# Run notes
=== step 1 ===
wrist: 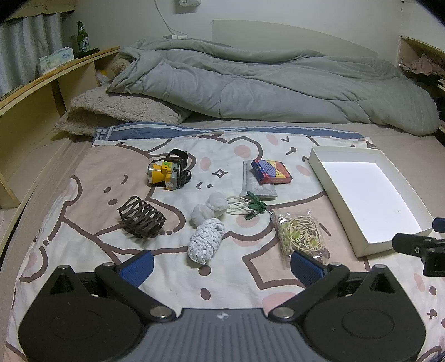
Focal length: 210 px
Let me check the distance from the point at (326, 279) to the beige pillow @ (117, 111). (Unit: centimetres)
I get 72.1 centimeters.
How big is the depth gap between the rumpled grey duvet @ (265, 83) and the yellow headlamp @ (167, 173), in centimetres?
25.4 centimeters more distance.
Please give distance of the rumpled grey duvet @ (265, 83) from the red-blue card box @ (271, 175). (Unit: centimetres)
I'd say 49.3 centimeters.
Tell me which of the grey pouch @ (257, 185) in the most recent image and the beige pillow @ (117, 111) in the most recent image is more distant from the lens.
My answer is the beige pillow.
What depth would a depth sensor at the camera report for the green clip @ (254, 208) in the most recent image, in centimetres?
Roughly 40.3 centimeters.
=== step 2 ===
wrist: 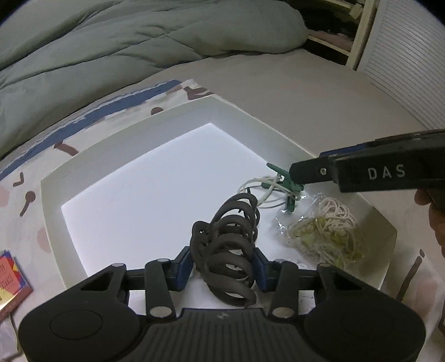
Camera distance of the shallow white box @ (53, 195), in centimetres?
18.8 centimeters.
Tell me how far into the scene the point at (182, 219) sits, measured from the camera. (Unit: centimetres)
I'd estimate 21.5 centimeters.
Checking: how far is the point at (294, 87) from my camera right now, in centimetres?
48.0 centimeters.
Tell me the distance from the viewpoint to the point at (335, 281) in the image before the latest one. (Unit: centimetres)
Estimated at 7.6 centimeters.
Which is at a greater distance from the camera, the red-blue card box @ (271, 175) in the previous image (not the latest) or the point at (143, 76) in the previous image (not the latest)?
I think the point at (143, 76) in the previous image (not the latest).
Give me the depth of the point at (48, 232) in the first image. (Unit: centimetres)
Depth: 32.7 centimeters.
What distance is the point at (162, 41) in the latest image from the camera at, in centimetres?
42.1 centimeters.
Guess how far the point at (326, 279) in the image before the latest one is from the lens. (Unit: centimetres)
About 7.8 centimeters.
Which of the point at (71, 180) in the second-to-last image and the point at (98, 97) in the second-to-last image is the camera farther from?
The point at (98, 97) in the second-to-last image is the more distant one.
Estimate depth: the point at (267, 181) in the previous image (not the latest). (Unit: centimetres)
Approximately 46.1 centimeters.
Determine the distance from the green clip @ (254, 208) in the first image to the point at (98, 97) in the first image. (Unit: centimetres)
Roughly 63.6 centimeters in a straight line.
